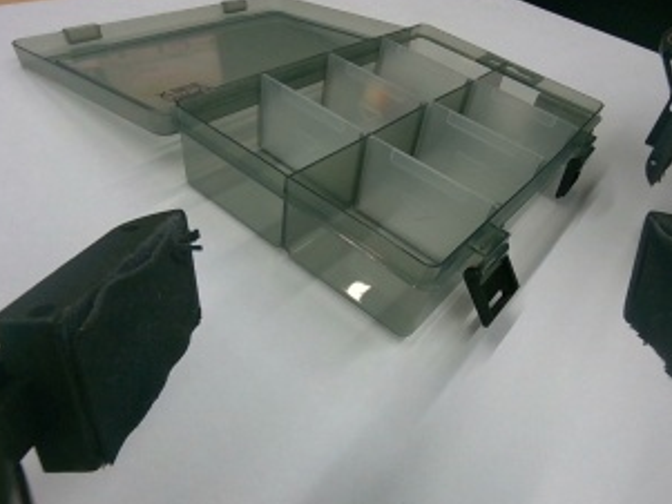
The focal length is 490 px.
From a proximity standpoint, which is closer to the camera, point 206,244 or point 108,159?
point 206,244

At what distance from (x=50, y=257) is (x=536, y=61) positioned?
41.6cm

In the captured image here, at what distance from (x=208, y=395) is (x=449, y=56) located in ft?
0.83

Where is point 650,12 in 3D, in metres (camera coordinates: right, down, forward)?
(0.388, -0.296, 0.561)

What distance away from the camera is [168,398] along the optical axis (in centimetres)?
15.7

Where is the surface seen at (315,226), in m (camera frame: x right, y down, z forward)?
(-0.007, -0.010, 0.183)

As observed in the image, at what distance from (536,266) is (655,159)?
8.0 centimetres

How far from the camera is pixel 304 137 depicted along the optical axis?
0.757 feet

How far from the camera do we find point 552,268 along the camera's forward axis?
22.6 centimetres

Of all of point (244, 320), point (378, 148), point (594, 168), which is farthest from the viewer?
point (594, 168)

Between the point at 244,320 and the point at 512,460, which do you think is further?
the point at 244,320

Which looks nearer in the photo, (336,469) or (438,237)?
(336,469)

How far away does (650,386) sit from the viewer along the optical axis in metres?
0.18

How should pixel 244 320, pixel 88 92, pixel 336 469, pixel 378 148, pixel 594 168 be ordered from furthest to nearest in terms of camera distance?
1. pixel 594 168
2. pixel 88 92
3. pixel 378 148
4. pixel 244 320
5. pixel 336 469

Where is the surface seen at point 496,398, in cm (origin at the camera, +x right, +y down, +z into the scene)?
(5.8, 5.3, 17.1)

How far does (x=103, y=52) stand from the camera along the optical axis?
306 millimetres

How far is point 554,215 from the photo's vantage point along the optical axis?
0.844 feet

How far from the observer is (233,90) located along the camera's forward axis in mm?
223

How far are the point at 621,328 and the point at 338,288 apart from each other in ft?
0.41

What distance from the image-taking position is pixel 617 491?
15.1cm

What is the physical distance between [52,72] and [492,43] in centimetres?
36.0

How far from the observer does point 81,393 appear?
65 millimetres
